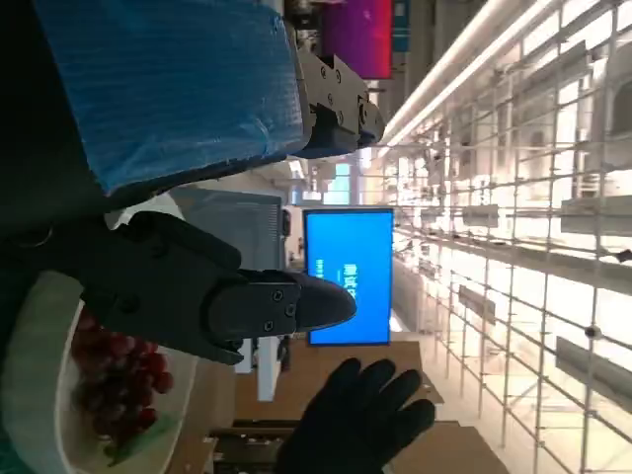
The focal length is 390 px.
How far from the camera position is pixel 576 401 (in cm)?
284.4

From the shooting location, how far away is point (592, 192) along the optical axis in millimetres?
2595

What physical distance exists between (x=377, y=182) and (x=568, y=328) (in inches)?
110.15

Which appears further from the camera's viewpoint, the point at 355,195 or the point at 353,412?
the point at 355,195

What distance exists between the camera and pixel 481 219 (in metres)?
3.946

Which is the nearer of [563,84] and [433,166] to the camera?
[563,84]

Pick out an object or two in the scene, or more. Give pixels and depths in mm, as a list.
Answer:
- plate [36, 394]: 214 mm
- grapes [114, 379]: 320 mm

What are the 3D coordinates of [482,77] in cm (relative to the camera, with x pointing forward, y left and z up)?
(397.9, -173.6, 167.8)

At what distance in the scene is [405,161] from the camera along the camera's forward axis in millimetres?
4983

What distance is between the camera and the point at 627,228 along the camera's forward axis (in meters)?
2.292

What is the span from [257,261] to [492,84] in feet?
11.724

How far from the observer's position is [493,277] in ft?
12.754

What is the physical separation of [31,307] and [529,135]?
12.218ft

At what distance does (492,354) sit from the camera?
3859 mm

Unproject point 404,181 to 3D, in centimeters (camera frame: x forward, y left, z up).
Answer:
(505.1, -116.9, 76.1)

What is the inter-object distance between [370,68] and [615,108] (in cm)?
158.0

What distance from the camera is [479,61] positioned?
3.679 m

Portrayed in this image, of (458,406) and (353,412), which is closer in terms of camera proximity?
(353,412)
